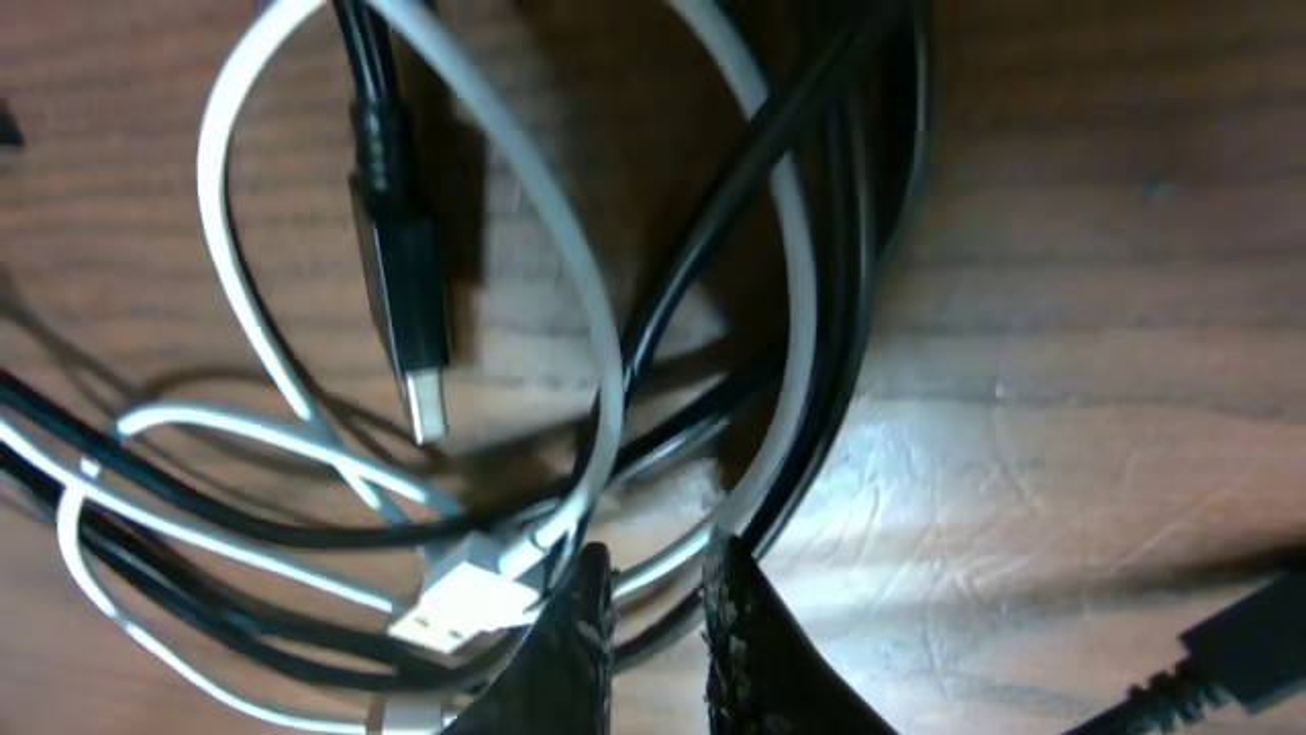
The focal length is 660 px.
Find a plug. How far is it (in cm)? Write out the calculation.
Position in the image: (474, 601)
Endpoints: (429, 575), (502, 628)
Size in the image = sqrt((502 - 429)**2 + (628 - 575)**2) = 90 px
Physical size ~ 1.5 cm
Distance = focal length * physical size / size in the image = 660 * 1.5 / 90 = 11.0 cm
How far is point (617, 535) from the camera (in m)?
0.11
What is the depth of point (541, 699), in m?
0.06
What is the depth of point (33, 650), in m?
0.19
